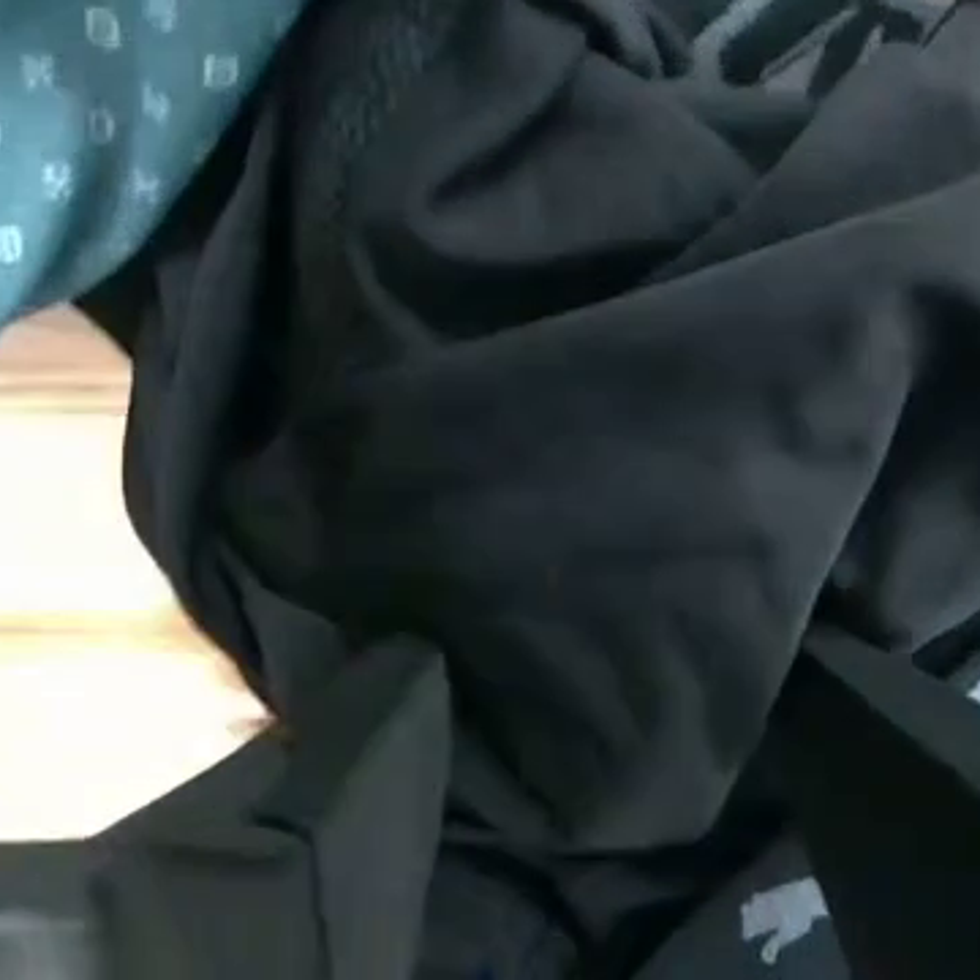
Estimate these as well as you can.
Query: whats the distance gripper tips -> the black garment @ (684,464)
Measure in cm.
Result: 2.7 centimeters
